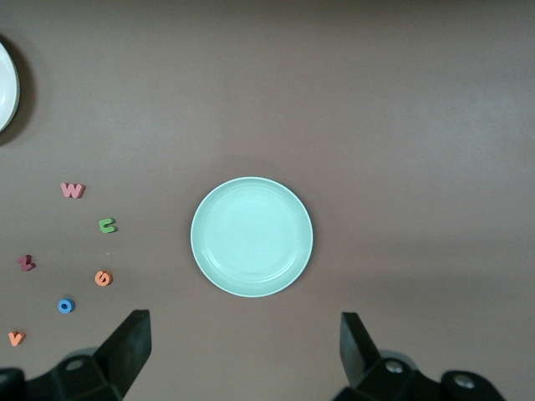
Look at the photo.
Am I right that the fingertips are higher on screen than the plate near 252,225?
No.
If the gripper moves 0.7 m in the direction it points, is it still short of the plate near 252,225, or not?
No.
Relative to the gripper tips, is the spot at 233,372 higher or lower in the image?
Lower.
